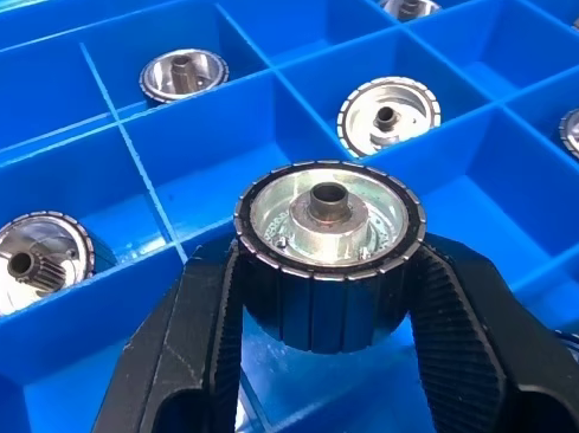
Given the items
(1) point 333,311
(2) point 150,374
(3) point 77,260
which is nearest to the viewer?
(2) point 150,374

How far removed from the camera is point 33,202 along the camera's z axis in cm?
14.6

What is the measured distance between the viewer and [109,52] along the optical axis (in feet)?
0.549

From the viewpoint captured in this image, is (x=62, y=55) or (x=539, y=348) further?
(x=62, y=55)

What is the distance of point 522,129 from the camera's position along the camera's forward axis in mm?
147

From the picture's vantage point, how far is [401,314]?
91mm

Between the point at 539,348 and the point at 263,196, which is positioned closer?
the point at 539,348

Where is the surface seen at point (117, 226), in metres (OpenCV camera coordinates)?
(-0.060, 0.003, 0.161)

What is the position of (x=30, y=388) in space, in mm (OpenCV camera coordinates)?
(-73, 49, 131)

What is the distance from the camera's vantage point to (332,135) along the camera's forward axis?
0.148m

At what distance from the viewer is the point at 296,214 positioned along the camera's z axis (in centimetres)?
9.2

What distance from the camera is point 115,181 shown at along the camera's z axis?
0.156 meters

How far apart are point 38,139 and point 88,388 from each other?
98mm

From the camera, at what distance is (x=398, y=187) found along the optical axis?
101 millimetres

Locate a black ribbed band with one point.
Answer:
[329, 220]

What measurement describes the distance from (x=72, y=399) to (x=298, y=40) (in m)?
0.164

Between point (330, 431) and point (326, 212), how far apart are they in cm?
5.9
